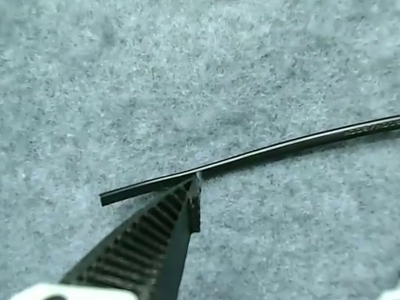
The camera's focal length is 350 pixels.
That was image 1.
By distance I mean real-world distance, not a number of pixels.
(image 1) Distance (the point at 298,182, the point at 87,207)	3.6 inches
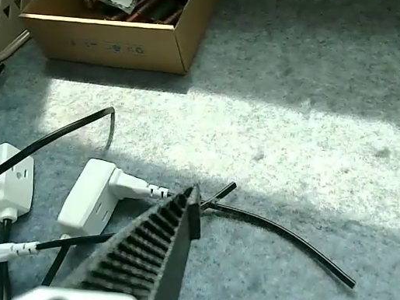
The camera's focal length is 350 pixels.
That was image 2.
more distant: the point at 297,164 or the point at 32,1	the point at 32,1
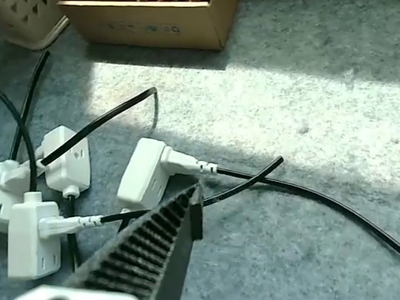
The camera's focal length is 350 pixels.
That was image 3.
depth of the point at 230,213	9.3 inches
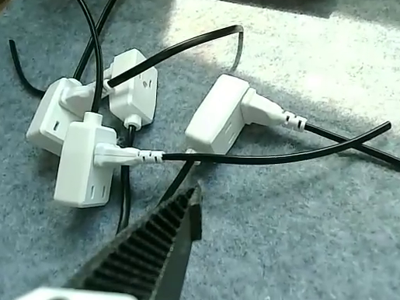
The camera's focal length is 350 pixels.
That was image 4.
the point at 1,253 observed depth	9.0 inches
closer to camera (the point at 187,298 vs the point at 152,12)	the point at 187,298
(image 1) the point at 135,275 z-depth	3.4 inches
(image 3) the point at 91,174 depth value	11.2 inches
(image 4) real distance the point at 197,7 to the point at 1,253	9.0 inches
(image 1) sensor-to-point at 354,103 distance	5.2 inches
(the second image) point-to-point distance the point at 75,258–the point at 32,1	9.2 inches
